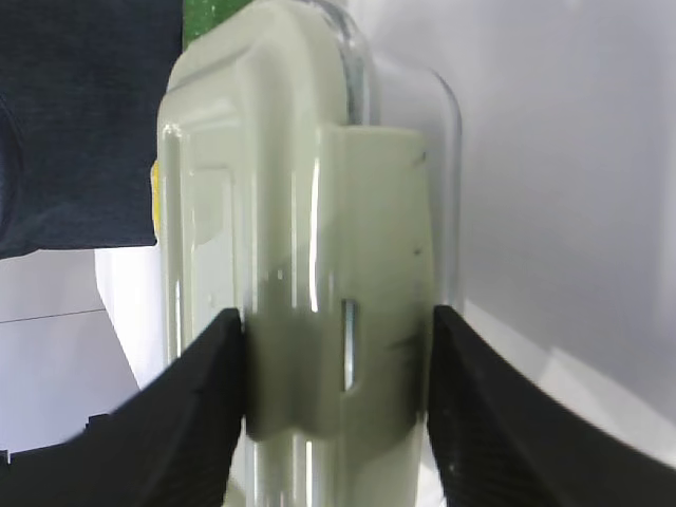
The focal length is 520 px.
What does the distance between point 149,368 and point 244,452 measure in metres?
0.425

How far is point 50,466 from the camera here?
65 millimetres

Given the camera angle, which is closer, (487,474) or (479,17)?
(487,474)

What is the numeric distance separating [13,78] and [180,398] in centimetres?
29.2

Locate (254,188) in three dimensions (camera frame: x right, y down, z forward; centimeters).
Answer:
(-1.7, -0.9, 10.2)

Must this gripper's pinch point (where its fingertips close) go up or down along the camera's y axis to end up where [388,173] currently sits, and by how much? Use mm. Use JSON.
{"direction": "up", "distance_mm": 37}

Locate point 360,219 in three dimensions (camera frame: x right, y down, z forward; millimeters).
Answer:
(4, -3, 95)

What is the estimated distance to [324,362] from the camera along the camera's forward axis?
97mm

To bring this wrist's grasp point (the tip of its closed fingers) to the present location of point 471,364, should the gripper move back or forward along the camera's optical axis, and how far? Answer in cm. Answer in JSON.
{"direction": "back", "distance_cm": 2.9}

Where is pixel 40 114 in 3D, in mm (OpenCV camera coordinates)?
(-177, -71, 309)

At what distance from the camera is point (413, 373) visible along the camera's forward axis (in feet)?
0.348

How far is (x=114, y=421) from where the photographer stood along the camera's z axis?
76 mm

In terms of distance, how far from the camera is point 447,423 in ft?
0.349

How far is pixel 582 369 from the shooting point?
0.375 feet

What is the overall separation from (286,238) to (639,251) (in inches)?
2.74

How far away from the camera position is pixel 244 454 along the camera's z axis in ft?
0.378

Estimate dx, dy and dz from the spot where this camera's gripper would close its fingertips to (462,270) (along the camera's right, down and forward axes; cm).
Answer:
(3.5, -1.5, 2.2)

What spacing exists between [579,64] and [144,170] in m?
0.300

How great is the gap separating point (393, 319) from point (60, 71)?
296mm

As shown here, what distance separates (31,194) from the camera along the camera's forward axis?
318 mm

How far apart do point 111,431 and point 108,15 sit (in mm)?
314

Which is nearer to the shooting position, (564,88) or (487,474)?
(487,474)

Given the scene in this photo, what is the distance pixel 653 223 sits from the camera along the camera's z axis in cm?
10.1

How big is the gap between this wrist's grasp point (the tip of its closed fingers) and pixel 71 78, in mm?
278
